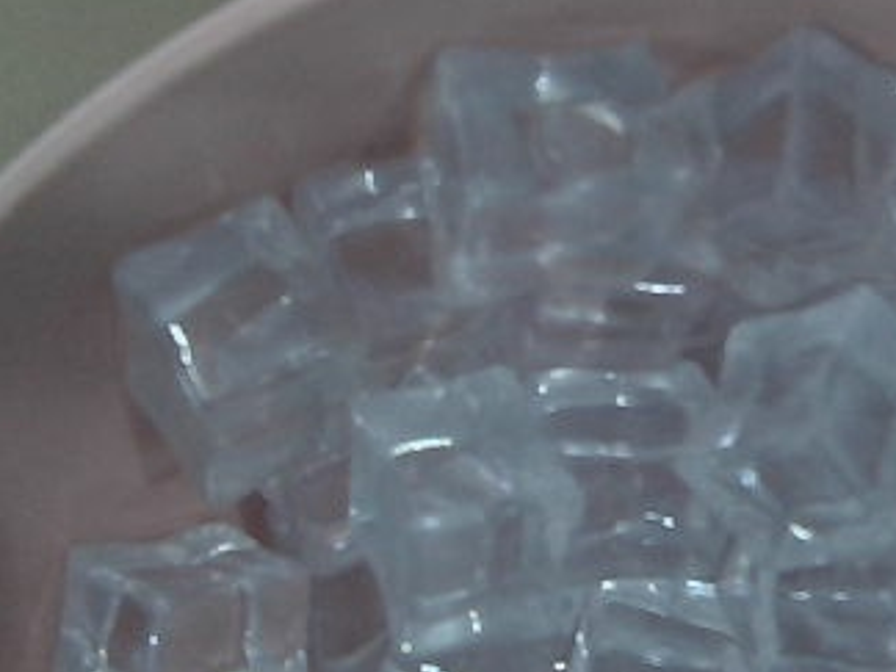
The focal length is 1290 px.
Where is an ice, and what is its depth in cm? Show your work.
Location: (181, 642)
Edge pixels: (59, 631), (305, 631)
Span in the image = 305 - 59 = 246 px
Real span ~ 2.9 cm
Depth = focal length * real span / span in the image = 1290 * 2.9 / 246 = 15.2 cm
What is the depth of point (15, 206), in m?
0.114
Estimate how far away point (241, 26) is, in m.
0.112
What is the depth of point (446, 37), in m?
0.126
